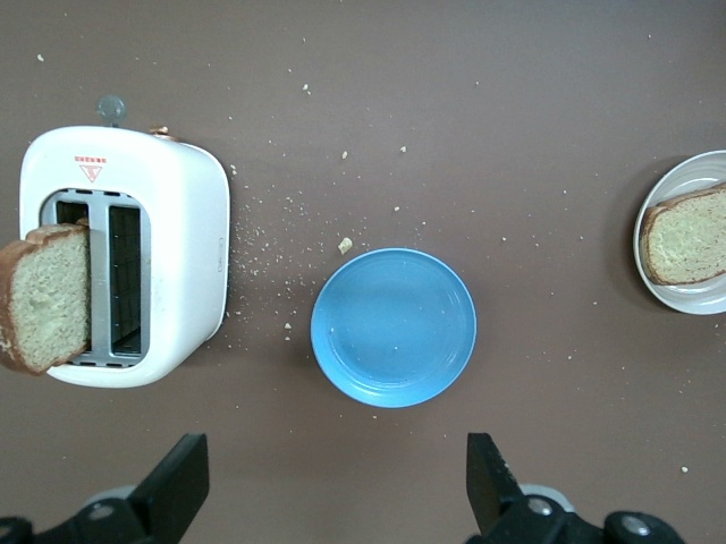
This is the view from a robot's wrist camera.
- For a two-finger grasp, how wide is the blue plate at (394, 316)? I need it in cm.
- I'd say 19.7 cm.
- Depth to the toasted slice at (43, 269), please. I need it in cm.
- Close to 31.9 cm.
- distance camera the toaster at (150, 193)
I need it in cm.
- About 35.2 cm from the camera.
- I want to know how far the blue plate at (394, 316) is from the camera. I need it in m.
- About 0.541 m from the camera.
